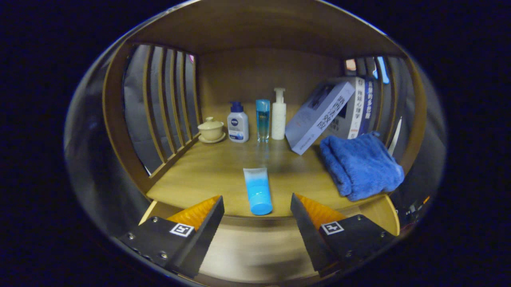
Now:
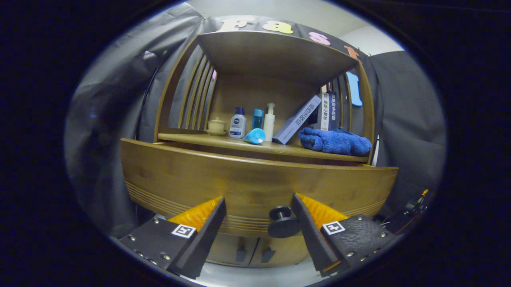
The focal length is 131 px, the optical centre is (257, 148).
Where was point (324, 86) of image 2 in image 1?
[351, 60]
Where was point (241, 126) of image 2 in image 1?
[242, 129]
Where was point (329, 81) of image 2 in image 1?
[361, 58]
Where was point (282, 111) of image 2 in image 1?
[295, 94]
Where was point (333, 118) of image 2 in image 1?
[367, 116]
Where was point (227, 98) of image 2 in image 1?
[217, 85]
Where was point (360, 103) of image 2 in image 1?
[386, 81]
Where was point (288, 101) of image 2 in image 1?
[303, 80]
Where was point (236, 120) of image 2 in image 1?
[234, 121]
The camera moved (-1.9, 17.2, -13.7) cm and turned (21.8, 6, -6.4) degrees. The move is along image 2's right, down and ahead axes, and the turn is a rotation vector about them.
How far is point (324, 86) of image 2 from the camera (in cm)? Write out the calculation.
In image 1: (351, 60)
Lens distortion: too large to triangulate
Depth by eye ≈ 54.5 cm
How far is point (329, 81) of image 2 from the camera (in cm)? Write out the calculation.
In image 1: (361, 58)
Lens distortion: too large to triangulate
Depth by eye ≈ 46.8 cm
